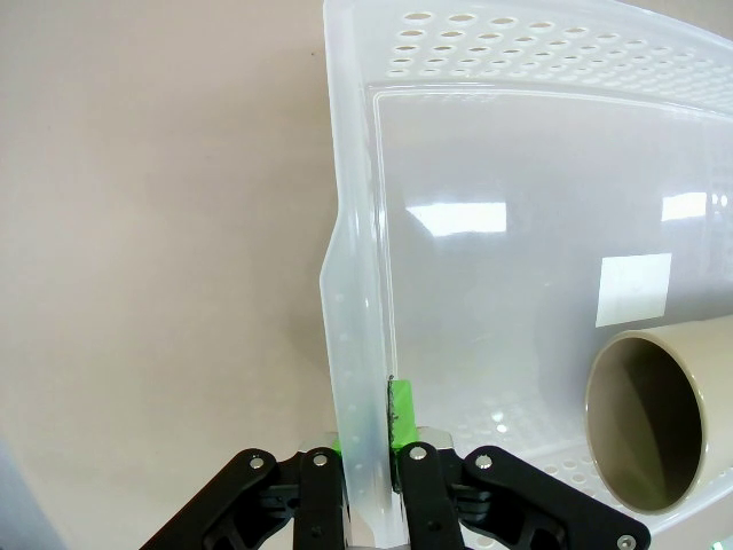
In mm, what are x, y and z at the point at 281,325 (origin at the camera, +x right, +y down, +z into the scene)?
(-43, 23, 207)

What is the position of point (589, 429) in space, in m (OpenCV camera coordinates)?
(0.124, 0.082, 0.198)

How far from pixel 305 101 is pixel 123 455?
10.26 inches

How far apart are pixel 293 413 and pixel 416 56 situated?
0.187m

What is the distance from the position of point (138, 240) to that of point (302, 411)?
13.0 centimetres

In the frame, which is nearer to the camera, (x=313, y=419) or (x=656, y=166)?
(x=656, y=166)

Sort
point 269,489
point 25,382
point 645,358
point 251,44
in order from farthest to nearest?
point 25,382, point 645,358, point 251,44, point 269,489

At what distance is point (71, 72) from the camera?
0.560 ft

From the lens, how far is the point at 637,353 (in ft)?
0.638

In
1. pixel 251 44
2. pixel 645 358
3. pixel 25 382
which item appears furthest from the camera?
pixel 25 382

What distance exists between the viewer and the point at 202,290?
0.204 metres

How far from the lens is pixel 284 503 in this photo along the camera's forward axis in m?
0.098

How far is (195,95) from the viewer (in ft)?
0.576

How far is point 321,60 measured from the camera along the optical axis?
0.555 ft

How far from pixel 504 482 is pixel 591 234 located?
0.139 meters

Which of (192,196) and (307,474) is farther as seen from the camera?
(192,196)

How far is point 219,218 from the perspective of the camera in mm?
193

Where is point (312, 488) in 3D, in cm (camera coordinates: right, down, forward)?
(-1.3, 5.0, 9.2)

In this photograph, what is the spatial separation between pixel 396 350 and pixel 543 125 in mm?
127

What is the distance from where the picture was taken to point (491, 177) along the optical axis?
0.173m

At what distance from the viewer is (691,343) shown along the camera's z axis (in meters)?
0.136

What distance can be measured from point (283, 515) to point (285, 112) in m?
0.161

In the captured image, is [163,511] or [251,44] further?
[163,511]
